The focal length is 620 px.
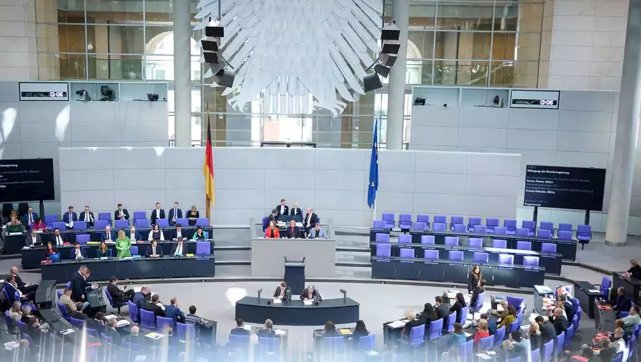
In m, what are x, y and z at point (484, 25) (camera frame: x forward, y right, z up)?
(21.36, 5.60, 5.33)

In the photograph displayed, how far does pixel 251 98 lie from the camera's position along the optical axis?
17.8 metres

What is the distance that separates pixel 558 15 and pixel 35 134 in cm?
1713

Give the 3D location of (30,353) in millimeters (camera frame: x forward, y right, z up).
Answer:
(8506, -4047, -2413)

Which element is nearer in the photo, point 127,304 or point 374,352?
point 374,352

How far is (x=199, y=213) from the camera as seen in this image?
59.8 ft

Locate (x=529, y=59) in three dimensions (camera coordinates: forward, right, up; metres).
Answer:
(21.14, 7.04, 4.11)

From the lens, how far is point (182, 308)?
12.6 meters

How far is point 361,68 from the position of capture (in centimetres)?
1831

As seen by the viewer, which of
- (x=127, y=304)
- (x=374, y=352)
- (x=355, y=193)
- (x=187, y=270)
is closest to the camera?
(x=374, y=352)

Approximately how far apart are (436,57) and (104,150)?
37.7 feet

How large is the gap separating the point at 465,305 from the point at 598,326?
2.39 meters

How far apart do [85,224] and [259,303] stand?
6546 mm

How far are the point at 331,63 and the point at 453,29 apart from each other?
18.7 feet

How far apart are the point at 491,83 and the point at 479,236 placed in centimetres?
720

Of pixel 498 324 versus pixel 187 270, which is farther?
pixel 187 270

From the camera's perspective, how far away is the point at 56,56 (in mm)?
20337

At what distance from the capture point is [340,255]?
647 inches

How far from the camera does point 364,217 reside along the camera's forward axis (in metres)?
18.6

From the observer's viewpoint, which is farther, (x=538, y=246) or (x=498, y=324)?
(x=538, y=246)

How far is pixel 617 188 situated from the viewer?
59.6 feet

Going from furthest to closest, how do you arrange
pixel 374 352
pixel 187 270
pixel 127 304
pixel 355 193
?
pixel 355 193 > pixel 187 270 > pixel 127 304 > pixel 374 352

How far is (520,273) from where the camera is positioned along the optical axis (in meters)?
14.5
